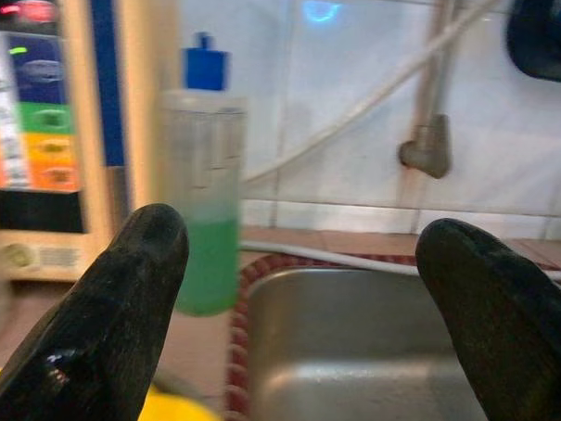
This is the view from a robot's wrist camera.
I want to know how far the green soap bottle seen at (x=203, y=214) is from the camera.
About 26.7 centimetres
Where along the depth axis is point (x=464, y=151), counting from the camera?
About 47.0 centimetres
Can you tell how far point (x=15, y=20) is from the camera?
About 21.9 centimetres
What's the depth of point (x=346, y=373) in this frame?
About 44.5 centimetres
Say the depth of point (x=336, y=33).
About 41.2 centimetres
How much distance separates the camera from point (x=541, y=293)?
About 6.7 centimetres
